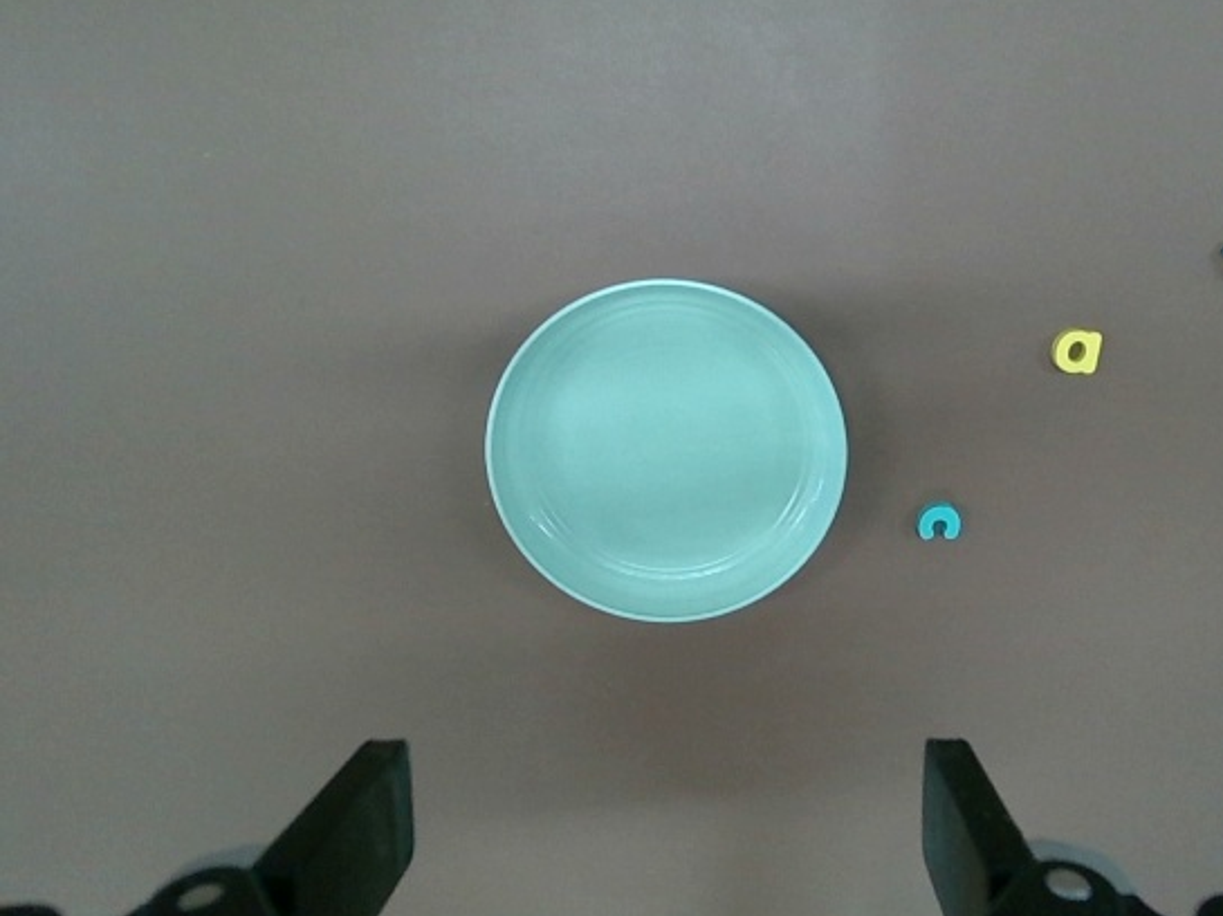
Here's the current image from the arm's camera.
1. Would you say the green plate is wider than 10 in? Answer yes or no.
No.
